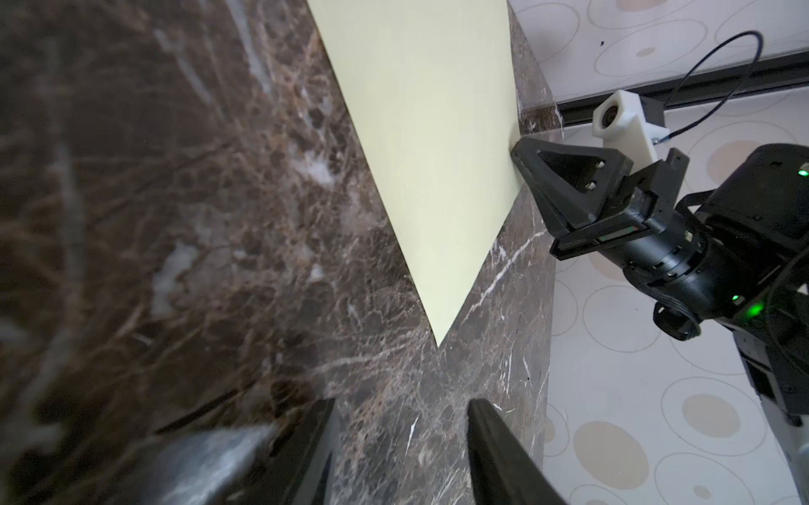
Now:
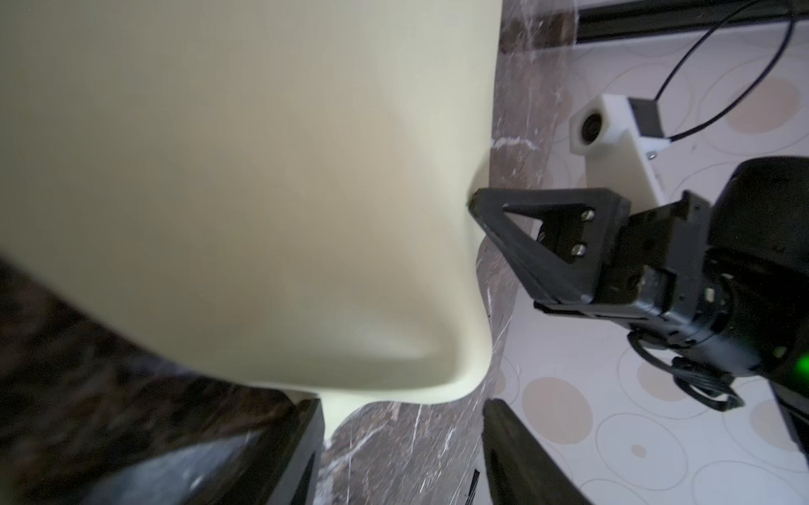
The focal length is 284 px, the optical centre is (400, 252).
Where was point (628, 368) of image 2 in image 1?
[672, 405]
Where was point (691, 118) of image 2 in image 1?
hidden
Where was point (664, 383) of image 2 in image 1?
[710, 419]
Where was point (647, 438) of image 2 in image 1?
[707, 477]
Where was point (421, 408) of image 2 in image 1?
hidden
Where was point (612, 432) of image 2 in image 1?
[670, 474]
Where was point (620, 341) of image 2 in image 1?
[658, 380]
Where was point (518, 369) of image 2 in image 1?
[564, 415]
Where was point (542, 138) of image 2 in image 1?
hidden
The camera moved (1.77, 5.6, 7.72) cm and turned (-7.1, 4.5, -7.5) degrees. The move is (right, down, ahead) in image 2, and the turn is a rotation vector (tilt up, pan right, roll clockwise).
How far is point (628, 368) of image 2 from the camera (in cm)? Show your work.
In image 1: (672, 405)
Lens distortion: small, but non-square pixels can throw off triangulation
Depth by eye ~ 41.7 cm
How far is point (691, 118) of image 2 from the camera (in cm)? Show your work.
In image 1: hidden, so can't triangulate
Depth by eye ~ 36.3 cm
